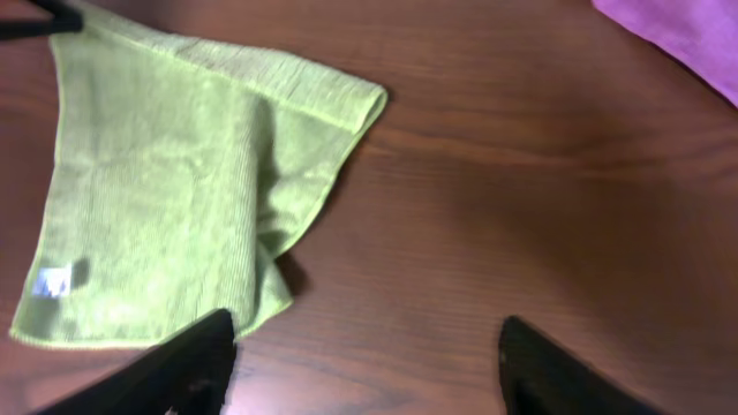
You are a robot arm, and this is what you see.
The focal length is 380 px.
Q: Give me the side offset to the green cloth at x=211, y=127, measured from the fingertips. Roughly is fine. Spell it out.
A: Thirteen centimetres left
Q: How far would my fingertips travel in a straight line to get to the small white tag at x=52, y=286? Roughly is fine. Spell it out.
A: Thirty-two centimetres
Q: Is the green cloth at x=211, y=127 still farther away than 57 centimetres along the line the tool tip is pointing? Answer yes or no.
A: No
